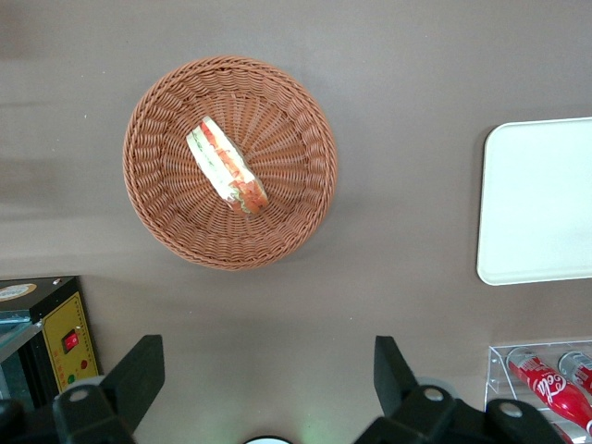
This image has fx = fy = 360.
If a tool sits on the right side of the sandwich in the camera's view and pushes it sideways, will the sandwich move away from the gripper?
yes
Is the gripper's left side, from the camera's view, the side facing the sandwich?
yes
